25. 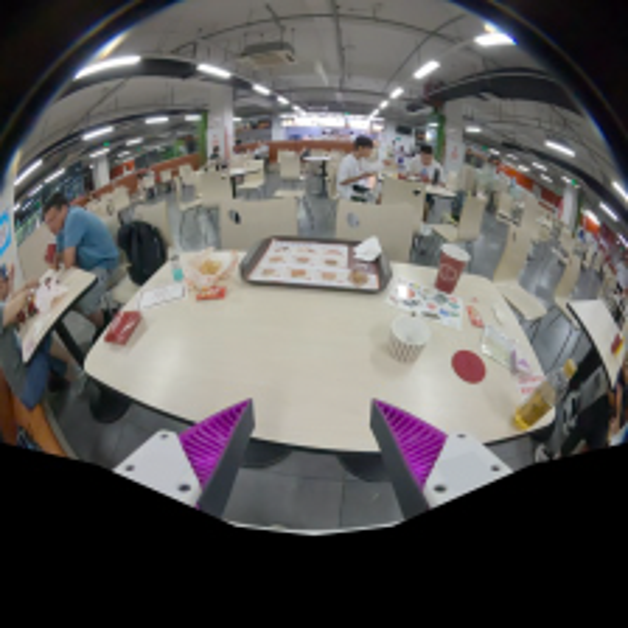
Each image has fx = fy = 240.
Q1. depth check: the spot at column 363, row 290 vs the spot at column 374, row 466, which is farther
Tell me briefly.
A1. Probably the spot at column 374, row 466.

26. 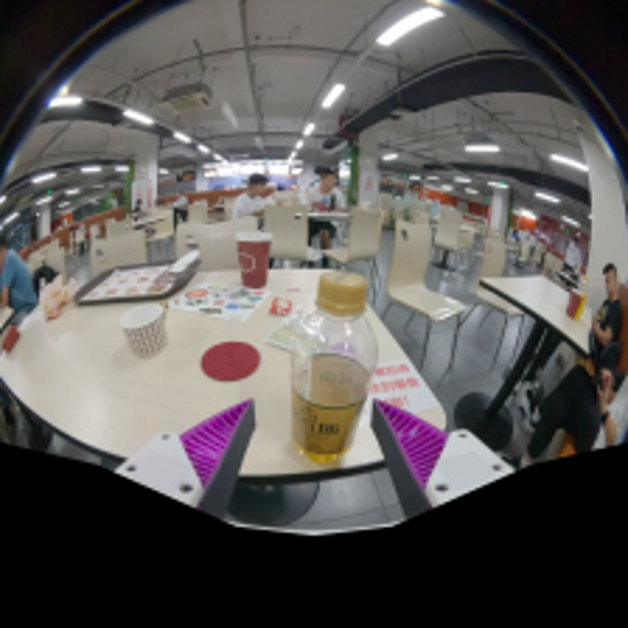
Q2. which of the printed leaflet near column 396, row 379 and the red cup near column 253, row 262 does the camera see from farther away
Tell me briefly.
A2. the red cup

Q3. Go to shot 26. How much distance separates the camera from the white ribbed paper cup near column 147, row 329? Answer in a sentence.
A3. The camera is 304 millimeters from the white ribbed paper cup near column 147, row 329.

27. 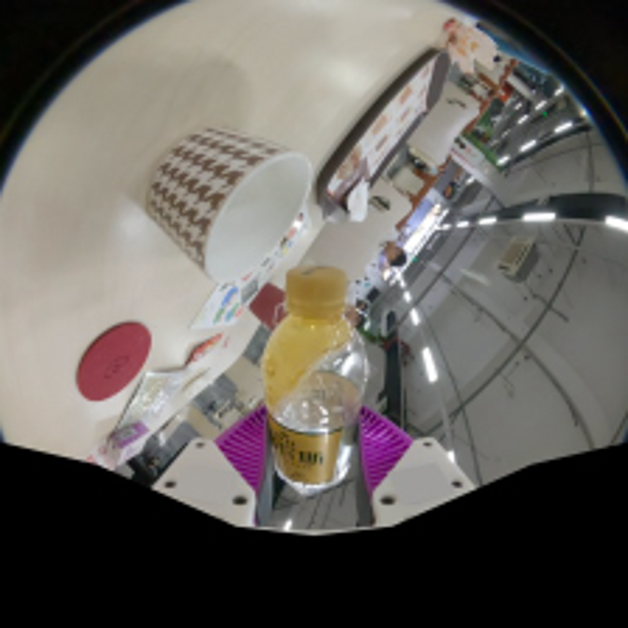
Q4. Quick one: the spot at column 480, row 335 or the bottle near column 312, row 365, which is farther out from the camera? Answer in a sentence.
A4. That's the spot at column 480, row 335.

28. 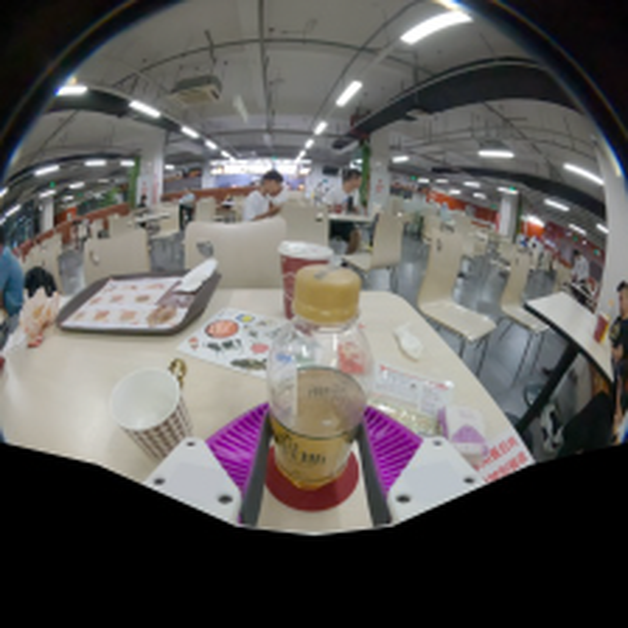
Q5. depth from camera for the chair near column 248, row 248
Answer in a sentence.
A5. It's about 760 millimeters away.

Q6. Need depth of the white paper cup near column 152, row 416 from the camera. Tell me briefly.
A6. About 204 millimeters.

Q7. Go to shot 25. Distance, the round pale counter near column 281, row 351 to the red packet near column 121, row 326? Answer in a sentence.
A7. It's about 422 millimeters.

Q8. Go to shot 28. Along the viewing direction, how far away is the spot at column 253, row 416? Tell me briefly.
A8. Roughly 122 millimeters.

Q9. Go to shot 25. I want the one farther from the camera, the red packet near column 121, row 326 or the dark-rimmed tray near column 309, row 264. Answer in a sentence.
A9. The dark-rimmed tray is the more distant one.

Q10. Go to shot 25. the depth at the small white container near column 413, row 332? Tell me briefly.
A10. Approximately 475 millimeters.

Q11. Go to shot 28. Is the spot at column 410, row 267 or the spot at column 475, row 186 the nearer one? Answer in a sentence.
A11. The spot at column 410, row 267 is closer.

